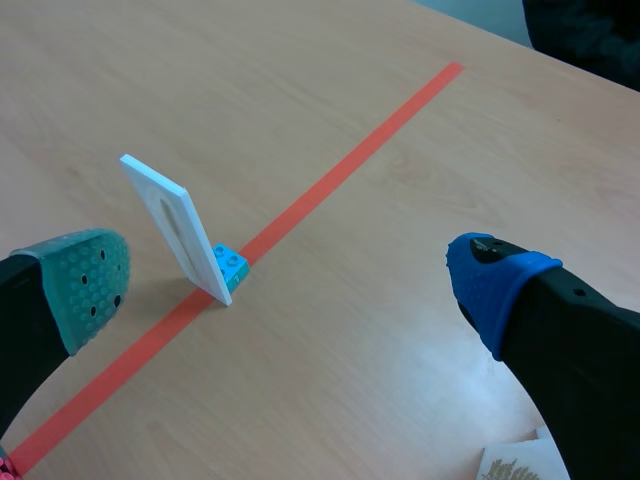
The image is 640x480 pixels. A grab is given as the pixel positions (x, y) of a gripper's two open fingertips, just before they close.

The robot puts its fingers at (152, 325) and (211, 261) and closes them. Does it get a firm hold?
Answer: No

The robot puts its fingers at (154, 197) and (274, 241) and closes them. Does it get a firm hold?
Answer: No

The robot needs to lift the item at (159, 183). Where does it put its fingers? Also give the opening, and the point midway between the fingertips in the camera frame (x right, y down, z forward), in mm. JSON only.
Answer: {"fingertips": [[143, 243], [191, 172]], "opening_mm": 58, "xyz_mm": [-99, -20, 246]}

